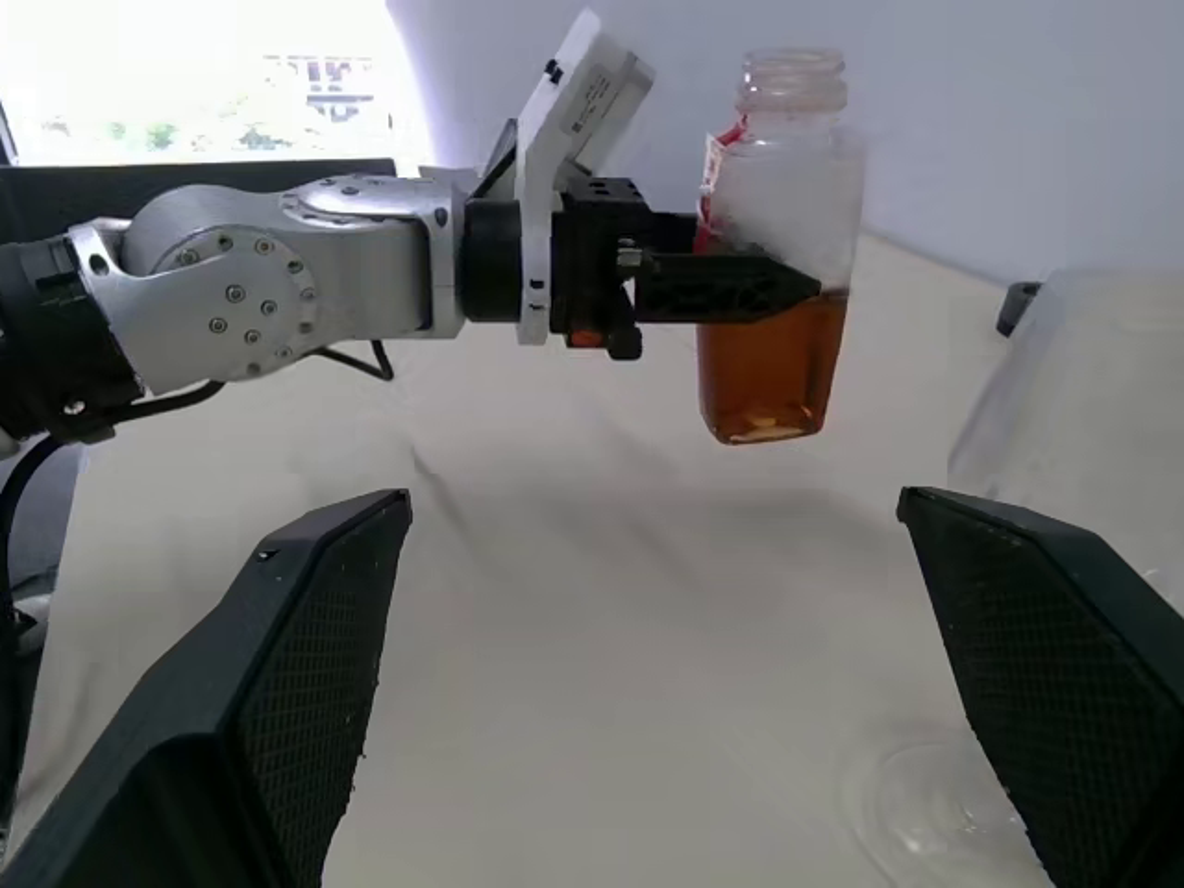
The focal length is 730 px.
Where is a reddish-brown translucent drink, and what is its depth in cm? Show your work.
Pixel: (770, 367)
Opposite edges: (699, 376), (835, 364)
Apparent size = sqrt((835 - 699)^2 + (376 - 364)^2) = 137 px
True size ≈ 5.4 cm
Distance = focal length * true size / apparent size = 730 * 5.4 / 137 = 28.8 cm
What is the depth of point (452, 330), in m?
0.280
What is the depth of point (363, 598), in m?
0.083
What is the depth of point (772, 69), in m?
0.238
